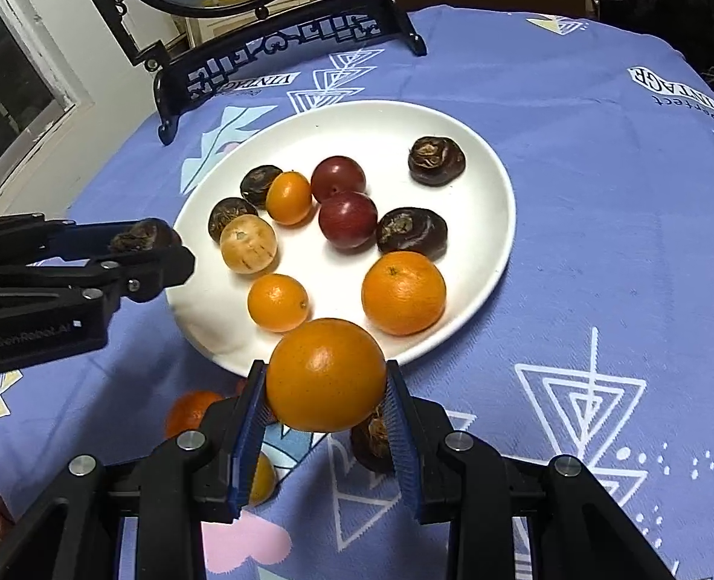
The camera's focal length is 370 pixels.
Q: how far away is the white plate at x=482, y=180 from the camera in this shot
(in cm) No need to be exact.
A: 24 centimetres
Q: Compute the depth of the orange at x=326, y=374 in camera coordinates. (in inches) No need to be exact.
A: 4 inches
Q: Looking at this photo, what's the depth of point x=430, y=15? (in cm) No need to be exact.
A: 48 centimetres
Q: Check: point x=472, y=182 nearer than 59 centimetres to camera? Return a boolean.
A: true
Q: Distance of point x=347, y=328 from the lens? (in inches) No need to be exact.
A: 4 inches
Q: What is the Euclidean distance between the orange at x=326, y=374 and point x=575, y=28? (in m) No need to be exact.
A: 0.62 metres
